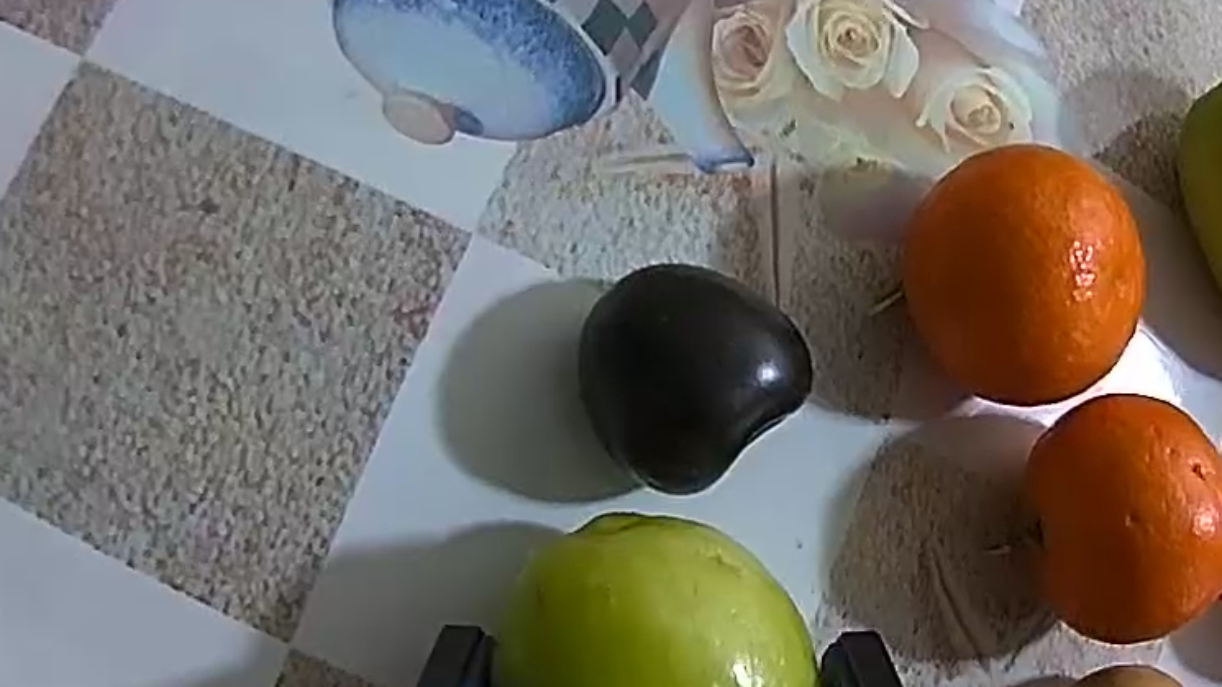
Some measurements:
From the image, the width of the dark fruit at pixel (x=691, y=363) is estimated at 1 in.
